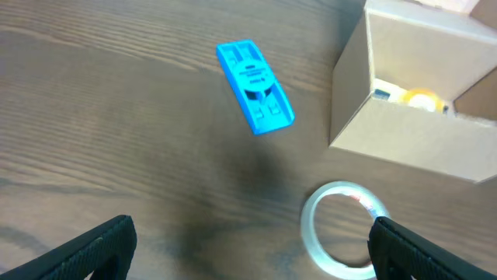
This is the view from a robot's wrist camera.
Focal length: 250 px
> Which of the tape roll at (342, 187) or the blue eraser would a right-to-left scan of the image pass over first?
The tape roll.
> If this photo were rotated 90 degrees counterclockwise, would the tape roll end up below or above the blue eraser?
Above.
> In an upside-down mirrored copy of this picture, flipped only top to bottom, which half holds the part of the box at (418, 47): left or right?
Right.
